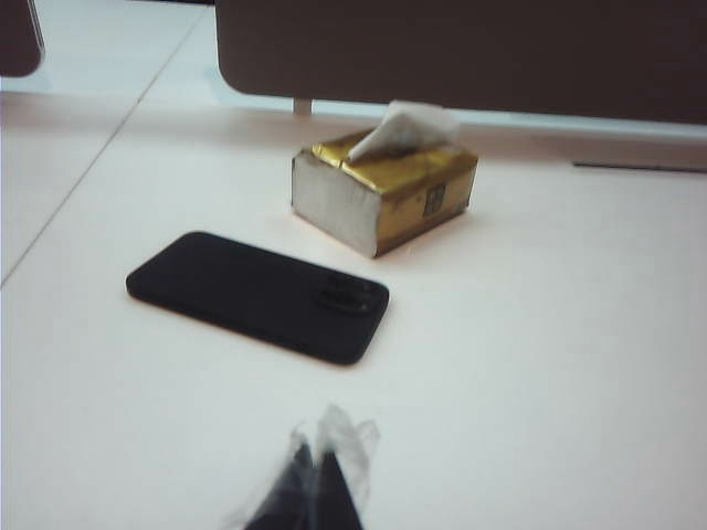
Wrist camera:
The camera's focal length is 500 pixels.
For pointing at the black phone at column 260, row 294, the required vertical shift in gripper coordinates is down.
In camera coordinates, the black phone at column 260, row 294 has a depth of 327 millimeters.
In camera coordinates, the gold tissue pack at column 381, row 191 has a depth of 363 millimeters.
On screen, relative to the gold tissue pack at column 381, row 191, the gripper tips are lower.
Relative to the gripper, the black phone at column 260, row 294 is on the left.
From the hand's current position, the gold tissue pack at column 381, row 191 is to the right.
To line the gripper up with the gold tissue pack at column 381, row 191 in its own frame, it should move 20 millimeters right and 49 millimeters down.
